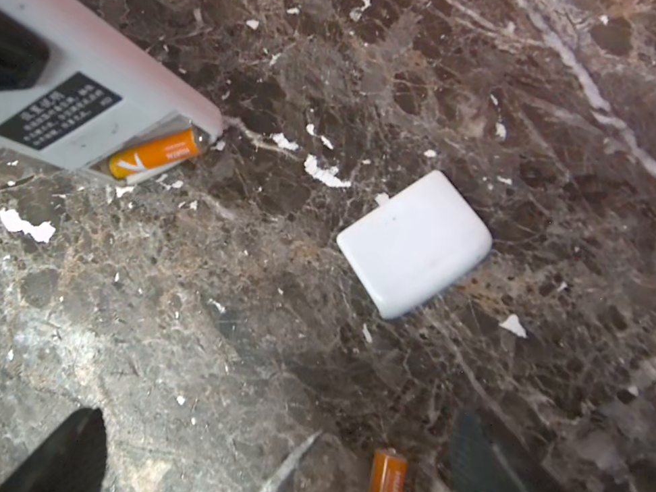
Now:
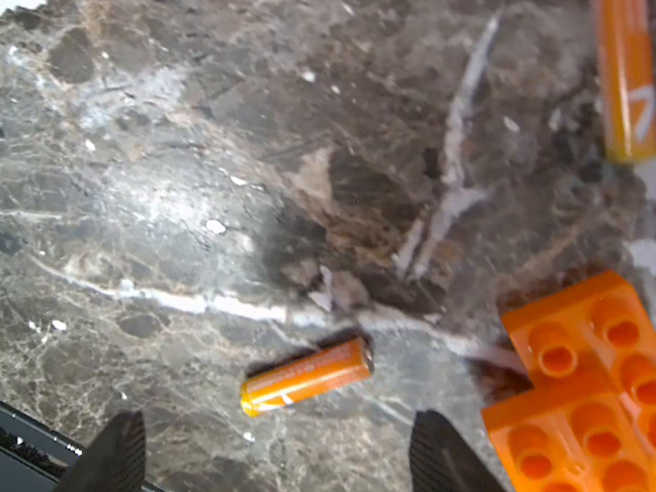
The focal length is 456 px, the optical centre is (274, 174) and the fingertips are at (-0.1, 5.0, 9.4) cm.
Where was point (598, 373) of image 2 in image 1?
out of view
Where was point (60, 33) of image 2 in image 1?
[43, 266]
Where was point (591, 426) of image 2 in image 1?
out of view
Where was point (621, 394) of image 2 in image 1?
out of view
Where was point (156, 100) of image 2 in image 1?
[74, 351]
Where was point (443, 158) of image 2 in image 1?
out of view
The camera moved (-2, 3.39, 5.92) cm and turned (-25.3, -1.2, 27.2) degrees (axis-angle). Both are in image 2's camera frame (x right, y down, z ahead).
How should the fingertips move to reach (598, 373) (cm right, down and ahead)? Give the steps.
Match in image 1: out of view, so can't triangulate
Depth ≈ 11.6 cm
Right of the camera ≈ 8.3 cm
Down from the camera ≈ 4.7 cm
From the fingertips = (right, down, depth) - fingertips = (8.3, 4.7, 11.6) - (-0.1, 5.0, 9.4) = (8.4, -0.3, 2.2) cm
If I closed now, would that point be between the fingertips? no
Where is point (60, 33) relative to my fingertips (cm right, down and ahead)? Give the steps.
Match in image 1: (43, 266)
Lens distortion: small, but non-square pixels can throw off triangulation
Depth ≈ 14.5 cm
Right of the camera ≈ -6.8 cm
Down from the camera ≈ -4.2 cm
From the fingertips = (right, down, depth) - fingertips = (-6.8, -4.2, 14.5) - (-0.1, 5.0, 9.4) = (-6.7, -9.2, 5.1) cm
If I closed now, would that point be between the fingertips? no
